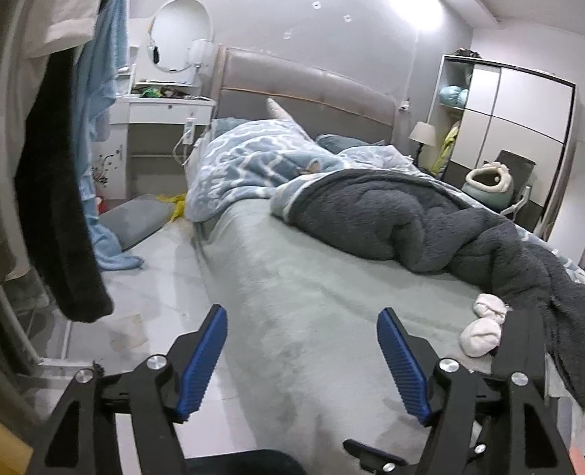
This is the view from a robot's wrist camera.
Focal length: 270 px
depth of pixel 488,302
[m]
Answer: 0.398 m
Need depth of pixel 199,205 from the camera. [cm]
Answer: 82.6 cm
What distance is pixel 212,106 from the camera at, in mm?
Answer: 1345 mm
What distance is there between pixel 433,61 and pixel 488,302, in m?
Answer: 2.776 m
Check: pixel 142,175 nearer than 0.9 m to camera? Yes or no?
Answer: No
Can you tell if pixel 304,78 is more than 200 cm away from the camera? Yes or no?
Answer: No
